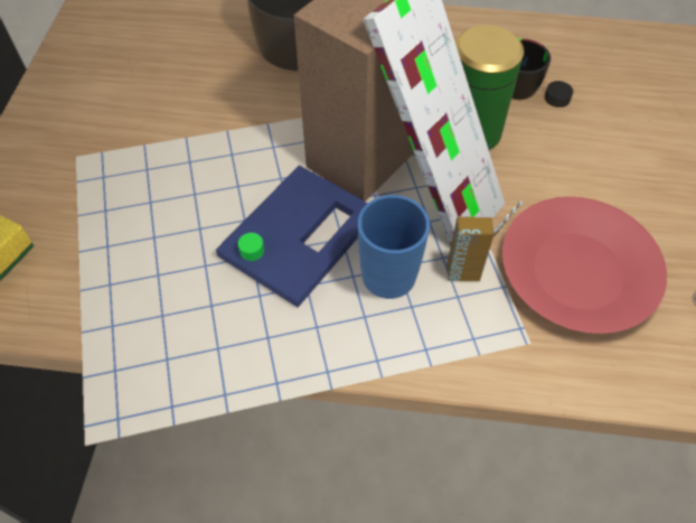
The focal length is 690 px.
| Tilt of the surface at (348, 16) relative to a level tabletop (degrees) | 0° |
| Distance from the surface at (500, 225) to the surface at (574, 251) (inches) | 3.0 in |
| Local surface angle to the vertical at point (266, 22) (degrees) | 1° |
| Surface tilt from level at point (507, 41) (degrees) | 0° |
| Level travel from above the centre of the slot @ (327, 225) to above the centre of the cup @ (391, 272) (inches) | 3.1 in |
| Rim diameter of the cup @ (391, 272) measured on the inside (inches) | 2.2 in |
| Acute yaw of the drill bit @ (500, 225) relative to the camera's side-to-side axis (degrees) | 50° |
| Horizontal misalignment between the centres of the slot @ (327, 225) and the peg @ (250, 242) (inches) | 3.0 in |
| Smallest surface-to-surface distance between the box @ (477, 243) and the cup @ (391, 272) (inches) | 1.0 in |
